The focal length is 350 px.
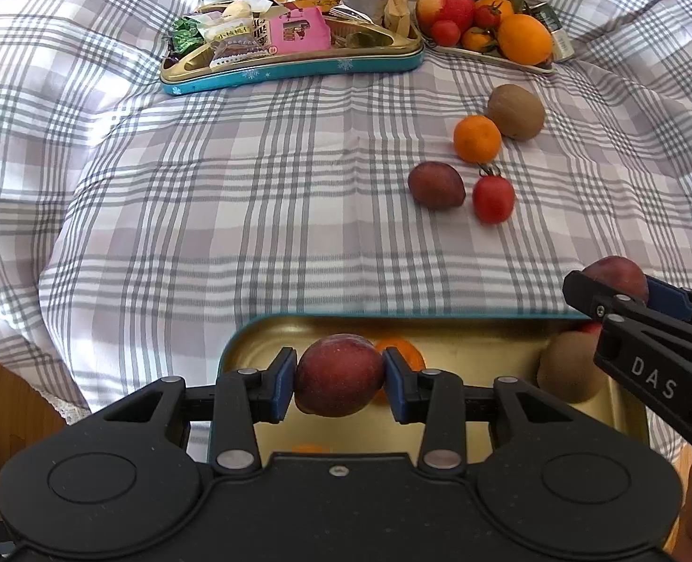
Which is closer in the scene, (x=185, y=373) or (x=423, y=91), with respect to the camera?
(x=185, y=373)

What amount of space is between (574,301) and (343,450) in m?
0.162

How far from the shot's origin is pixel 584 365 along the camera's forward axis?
0.189m

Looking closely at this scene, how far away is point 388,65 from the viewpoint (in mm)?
315

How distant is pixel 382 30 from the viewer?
1.014 ft

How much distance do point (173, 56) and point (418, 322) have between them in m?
0.384

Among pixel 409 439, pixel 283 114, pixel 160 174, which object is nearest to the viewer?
pixel 409 439

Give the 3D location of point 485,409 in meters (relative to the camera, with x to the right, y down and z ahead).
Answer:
(0.040, 0.037, 0.091)

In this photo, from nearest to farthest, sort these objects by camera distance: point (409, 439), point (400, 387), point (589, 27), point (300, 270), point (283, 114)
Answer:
point (400, 387) < point (409, 439) < point (300, 270) < point (283, 114) < point (589, 27)

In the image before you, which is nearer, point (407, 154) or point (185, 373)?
point (185, 373)

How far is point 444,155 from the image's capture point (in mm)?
283

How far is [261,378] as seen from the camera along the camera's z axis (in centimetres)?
10.9

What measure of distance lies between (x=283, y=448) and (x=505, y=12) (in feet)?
1.645

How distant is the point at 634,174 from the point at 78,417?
754mm

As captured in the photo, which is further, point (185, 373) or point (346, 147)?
point (346, 147)

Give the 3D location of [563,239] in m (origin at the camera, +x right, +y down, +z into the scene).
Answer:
(0.182, -0.034, 0.251)

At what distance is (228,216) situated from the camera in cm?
25.7

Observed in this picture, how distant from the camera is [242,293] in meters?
0.230

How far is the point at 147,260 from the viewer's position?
241mm

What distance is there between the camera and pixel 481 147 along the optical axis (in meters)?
0.259

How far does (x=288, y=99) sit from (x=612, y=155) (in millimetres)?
361

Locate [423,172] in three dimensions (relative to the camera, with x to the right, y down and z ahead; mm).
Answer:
(56, -78, 241)

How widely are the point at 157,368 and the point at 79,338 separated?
0.075 m
